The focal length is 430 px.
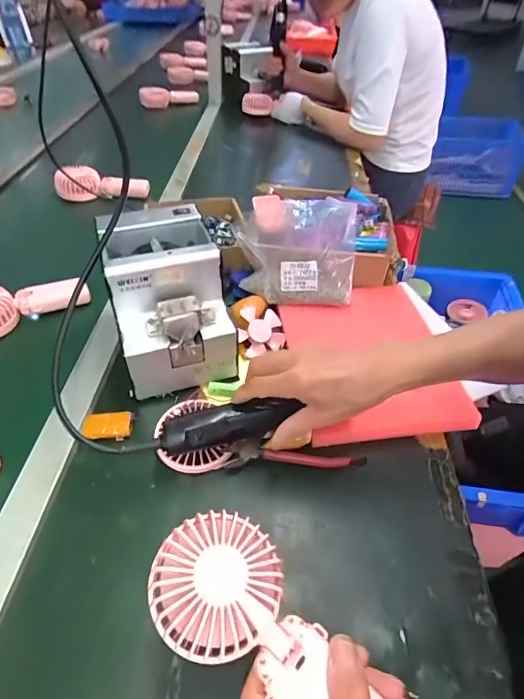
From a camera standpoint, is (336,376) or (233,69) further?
(233,69)

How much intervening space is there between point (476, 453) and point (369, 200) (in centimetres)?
44.1

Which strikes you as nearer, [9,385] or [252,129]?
[9,385]

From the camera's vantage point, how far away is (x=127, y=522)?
40.0 cm

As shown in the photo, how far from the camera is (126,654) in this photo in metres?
0.334

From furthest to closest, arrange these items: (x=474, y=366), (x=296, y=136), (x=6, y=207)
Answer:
1. (x=296, y=136)
2. (x=6, y=207)
3. (x=474, y=366)

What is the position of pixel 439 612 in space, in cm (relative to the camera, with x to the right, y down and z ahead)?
(14.7, 21.7, 35.2)

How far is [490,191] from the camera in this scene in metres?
2.019

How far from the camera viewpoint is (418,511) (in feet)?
1.370

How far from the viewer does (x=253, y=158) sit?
1065 mm

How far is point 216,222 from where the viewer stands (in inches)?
28.91

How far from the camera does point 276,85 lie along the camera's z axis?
46.31 inches

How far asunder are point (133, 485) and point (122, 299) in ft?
0.641

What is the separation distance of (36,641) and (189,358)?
0.276 meters

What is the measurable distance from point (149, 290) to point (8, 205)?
0.509m

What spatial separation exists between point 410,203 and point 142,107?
829 mm

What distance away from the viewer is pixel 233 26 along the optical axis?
6.817 feet

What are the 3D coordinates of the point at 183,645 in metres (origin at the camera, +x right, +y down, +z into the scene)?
(-0.048, 0.183, 0.263)

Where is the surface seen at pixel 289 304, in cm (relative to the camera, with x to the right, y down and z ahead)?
(3.9, -6.3, 60.0)

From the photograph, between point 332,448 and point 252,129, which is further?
point 252,129

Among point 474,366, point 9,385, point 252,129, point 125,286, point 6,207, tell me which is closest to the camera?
point 474,366

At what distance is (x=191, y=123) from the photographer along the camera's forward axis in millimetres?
1315

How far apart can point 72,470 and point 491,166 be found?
7.371 ft
